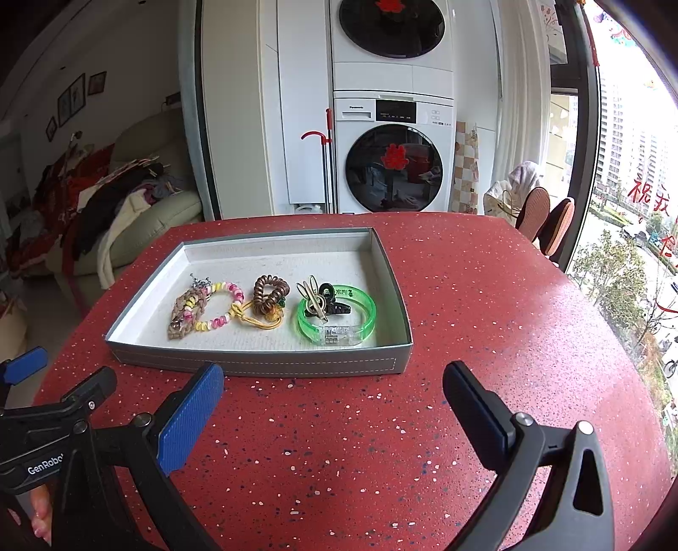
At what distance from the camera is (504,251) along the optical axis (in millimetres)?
358

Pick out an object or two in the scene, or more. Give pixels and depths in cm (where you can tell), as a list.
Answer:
- shallow grey tray (254, 365): 18.8 cm
- green translucent bangle (339, 318)
- red speckled table (360, 445): 15.3 cm
- pink-and-yellow bead bracelet (226, 316)
- braided tan bracelet (182, 312)
- brown coil hair tie (271, 295)

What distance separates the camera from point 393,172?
46.01 inches

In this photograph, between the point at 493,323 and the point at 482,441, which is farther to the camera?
the point at 493,323

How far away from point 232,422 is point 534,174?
114.3 centimetres

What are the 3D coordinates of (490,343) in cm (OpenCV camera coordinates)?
(15.4, 5.3, 21.5)

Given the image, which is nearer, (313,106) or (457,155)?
(313,106)

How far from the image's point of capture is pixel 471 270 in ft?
1.046

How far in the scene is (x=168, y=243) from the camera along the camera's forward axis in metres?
0.445

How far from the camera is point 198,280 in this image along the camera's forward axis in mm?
314

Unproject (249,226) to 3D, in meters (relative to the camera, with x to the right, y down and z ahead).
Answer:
(-0.156, -0.119, 0.469)

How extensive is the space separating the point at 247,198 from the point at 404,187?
2.484ft

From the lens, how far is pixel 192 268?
0.345 metres

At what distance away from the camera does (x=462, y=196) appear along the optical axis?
124.0cm

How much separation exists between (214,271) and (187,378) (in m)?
0.175

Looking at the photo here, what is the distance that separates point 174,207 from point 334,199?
0.712m

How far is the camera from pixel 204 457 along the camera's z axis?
0.141 metres
